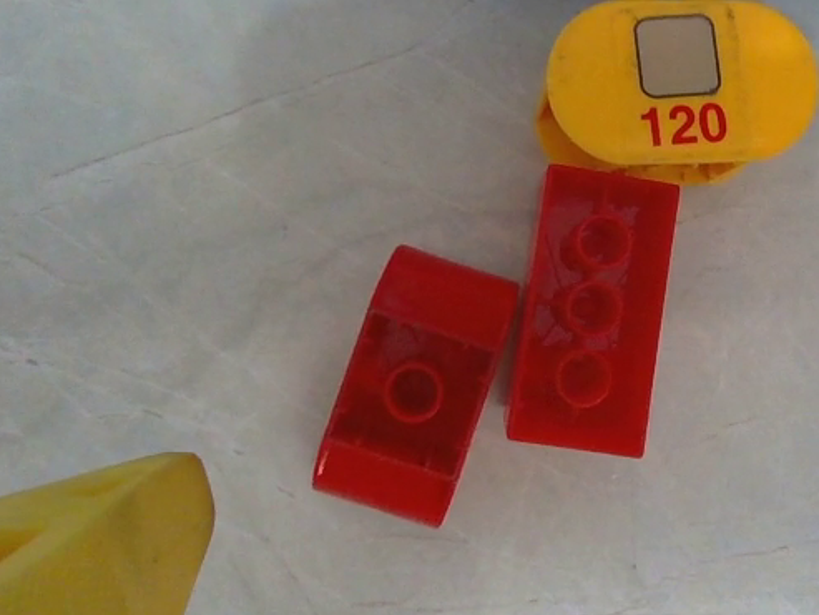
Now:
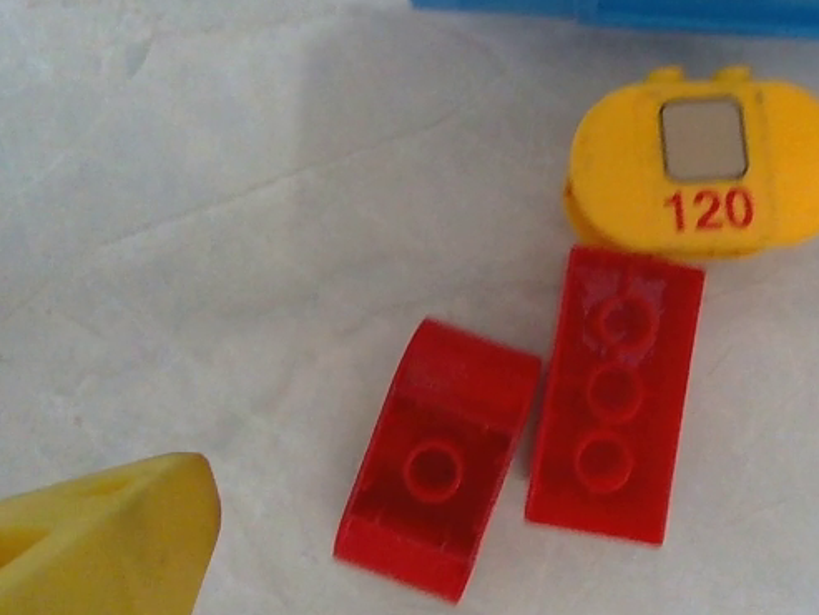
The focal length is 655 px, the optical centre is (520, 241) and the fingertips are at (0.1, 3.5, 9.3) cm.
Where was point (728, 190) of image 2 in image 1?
[702, 105]
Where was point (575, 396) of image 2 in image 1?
[554, 315]
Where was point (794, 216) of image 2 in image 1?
[765, 132]
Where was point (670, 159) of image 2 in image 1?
[646, 75]
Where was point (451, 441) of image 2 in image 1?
[430, 362]
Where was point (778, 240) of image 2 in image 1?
[750, 154]
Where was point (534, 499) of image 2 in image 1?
[516, 416]
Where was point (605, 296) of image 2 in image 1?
[582, 215]
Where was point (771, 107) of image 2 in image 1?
[742, 23]
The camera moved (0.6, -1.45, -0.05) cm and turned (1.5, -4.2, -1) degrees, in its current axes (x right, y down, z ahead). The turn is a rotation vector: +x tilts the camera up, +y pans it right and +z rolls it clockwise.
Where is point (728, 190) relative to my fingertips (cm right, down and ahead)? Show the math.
Match in image 1: (702, 105)
Lens distortion: small
With the camera's turn undone = (702, 105) rotated by (-1.5, 4.2, 1) degrees = (756, 123)
Parallax in y = 123 - 190 = -67 px
Pixels from centre = 123 - 241 = -118 px
Depth = (focal length * move down - pixels from centre * move ahead) / parallax = (655 * (-1.45) - (-118) * (-0.05)) / (-67) = (-949.75 - 5.9) / (-67) = -955.65 / (-67) = 14.3 cm
Right of the camera = (x - centre x) * depth / focal length = (728 - 520) * 14.3 / 655 = 4.5 cm
Down from the camera = (y - centre y) * depth / focal length = (190 - 241) * 14.3 / 655 = -1.1 cm
From the fingertips = (right, down, depth) - fingertips = (4.5, -1.1, 14.3) - (0.1, 3.5, 9.3) = (4.4, -4.6, 5.0) cm
Would the fingertips close on that exact spot? no
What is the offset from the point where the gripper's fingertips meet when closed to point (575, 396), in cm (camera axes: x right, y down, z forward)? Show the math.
Match in image 1: (554, 315)
Lens distortion: small
With the camera's turn undone = (554, 315) rotated by (-1.5, 4.2, 1) degrees = (601, 334)
Parallax in y = 334 - 396 = -62 px
Pixels from centre = 334 - 241 = 93 px
Depth = (focal length * move down - pixels from centre * move ahead) / parallax = (655 * (-1.45) - 93 * (-0.05)) / (-62) = (-949.75 - (-4.65)) / (-62) = -945.1 / (-62) = 15.2 cm
Right of the camera = (x - centre x) * depth / focal length = (575 - 520) * 15.2 / 655 = 1.3 cm
Down from the camera = (y - centre y) * depth / focal length = (396 - 241) * 15.2 / 655 = 3.6 cm
From the fingertips = (right, down, depth) - fingertips = (1.3, 3.6, 15.2) - (0.1, 3.5, 9.3) = (1.2, 0.1, 5.9) cm
Would the fingertips close on that exact spot? no
